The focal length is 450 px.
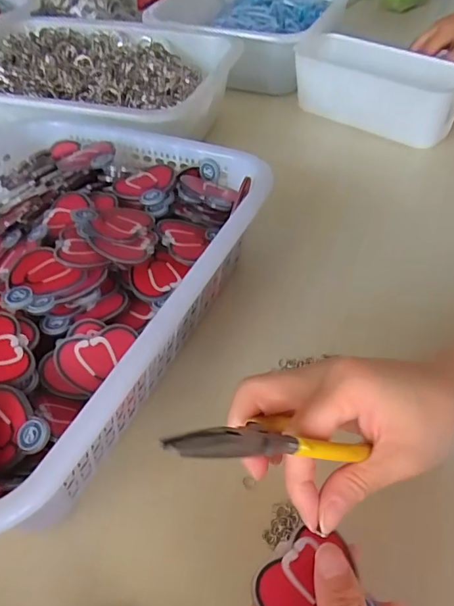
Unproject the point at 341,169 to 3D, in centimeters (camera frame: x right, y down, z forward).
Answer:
(14.7, -15.2, 59.4)

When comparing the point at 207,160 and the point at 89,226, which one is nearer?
the point at 89,226

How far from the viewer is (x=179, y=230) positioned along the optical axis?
1.203 ft

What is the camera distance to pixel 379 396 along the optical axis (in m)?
0.189

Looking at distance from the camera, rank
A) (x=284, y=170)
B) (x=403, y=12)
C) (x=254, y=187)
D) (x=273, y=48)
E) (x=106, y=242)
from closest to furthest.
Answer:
(x=106, y=242) < (x=254, y=187) < (x=284, y=170) < (x=273, y=48) < (x=403, y=12)

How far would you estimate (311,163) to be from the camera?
0.600 metres

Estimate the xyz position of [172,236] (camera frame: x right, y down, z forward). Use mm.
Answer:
(-37, -42, 359)

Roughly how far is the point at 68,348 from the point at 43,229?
0.118 metres

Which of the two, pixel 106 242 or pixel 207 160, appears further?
pixel 207 160

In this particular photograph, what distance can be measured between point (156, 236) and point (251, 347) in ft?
0.952

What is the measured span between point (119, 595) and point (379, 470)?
0.533 feet

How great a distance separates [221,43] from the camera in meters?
0.659

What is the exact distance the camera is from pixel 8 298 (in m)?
0.304

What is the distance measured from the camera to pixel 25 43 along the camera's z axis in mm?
649

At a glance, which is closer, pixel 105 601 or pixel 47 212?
pixel 105 601

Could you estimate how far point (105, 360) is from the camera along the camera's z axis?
0.301 meters

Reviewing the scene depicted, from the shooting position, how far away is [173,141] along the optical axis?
0.443 metres

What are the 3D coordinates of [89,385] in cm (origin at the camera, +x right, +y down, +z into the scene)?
(-8.6, 5.8, 29.6)

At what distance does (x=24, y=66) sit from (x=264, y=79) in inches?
11.70

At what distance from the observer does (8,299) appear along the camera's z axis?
0.998 feet

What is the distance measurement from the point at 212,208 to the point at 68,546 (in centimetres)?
26.6

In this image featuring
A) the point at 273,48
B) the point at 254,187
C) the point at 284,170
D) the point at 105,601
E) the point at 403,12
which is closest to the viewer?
the point at 105,601

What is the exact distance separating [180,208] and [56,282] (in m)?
0.127
